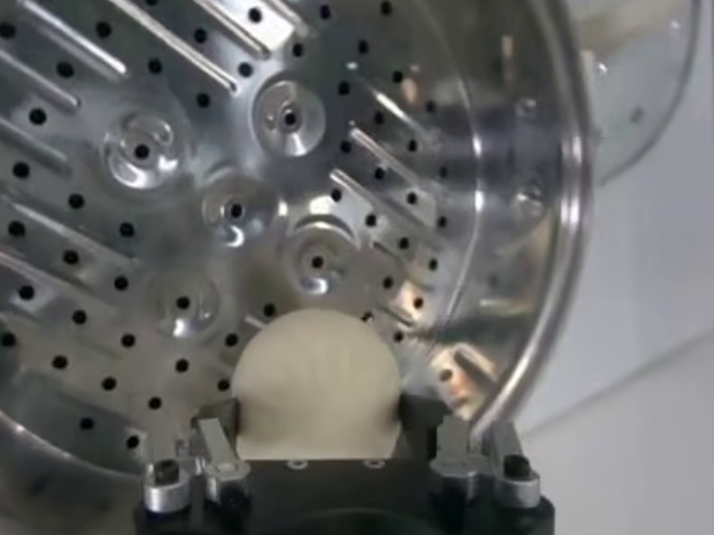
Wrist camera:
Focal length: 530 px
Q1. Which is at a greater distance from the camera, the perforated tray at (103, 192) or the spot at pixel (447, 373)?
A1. The spot at pixel (447, 373), it's more distant.

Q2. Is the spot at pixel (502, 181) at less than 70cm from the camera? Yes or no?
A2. Yes

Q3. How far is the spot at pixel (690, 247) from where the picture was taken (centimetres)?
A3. 63.5cm, roughly.

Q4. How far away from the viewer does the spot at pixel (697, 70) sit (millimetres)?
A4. Roughly 597mm.

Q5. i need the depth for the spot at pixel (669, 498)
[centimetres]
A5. 47.1cm, roughly.

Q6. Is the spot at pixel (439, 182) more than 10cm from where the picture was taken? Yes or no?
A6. Yes

